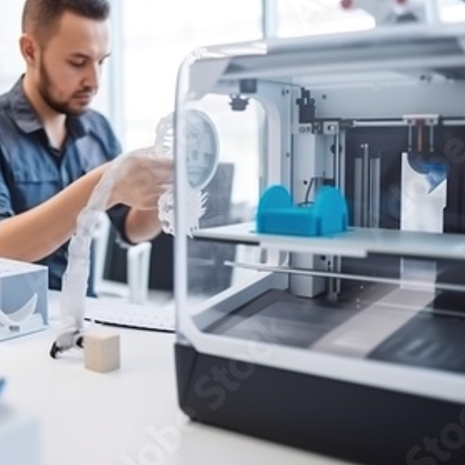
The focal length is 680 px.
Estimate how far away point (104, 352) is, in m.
1.11
